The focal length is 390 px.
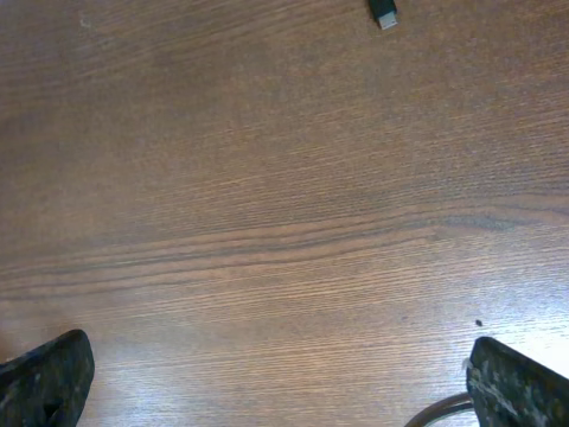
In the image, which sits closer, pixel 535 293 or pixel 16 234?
pixel 535 293

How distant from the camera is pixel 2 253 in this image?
34.3 cm

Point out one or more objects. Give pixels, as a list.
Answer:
- small metal-tipped plug [384,16]

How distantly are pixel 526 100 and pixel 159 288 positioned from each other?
0.306 metres

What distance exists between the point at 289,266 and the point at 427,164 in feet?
0.409

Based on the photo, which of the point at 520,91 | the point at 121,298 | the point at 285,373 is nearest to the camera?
the point at 520,91

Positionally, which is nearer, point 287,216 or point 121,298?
point 287,216

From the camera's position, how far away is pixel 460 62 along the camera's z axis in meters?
0.262

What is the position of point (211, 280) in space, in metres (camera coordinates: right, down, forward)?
(-0.058, 0.054, 0.308)

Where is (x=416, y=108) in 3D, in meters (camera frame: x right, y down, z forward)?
(0.093, -0.074, 0.270)

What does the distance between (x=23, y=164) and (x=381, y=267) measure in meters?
0.314

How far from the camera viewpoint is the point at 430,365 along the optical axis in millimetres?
282

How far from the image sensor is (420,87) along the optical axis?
268 mm

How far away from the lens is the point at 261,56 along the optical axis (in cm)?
28.7

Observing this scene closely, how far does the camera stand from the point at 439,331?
27.9 cm

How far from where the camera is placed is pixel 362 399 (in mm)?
293

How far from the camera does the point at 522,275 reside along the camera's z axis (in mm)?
265

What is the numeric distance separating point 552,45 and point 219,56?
0.230 meters
